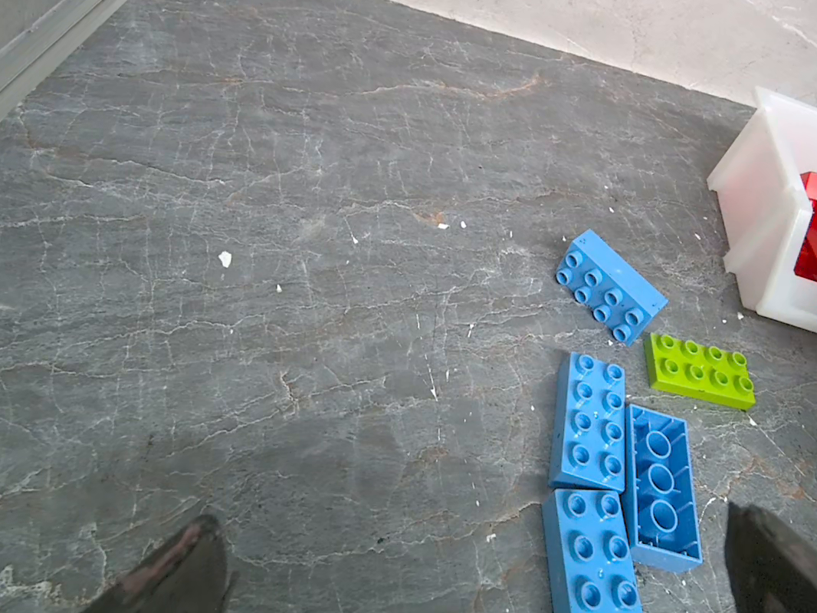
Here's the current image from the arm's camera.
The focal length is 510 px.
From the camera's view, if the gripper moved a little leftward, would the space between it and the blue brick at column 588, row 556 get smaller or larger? larger
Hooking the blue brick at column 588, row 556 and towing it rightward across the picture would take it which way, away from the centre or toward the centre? away from the centre
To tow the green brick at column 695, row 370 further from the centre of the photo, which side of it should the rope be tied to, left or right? right
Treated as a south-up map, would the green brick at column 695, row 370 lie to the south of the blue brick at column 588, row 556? yes
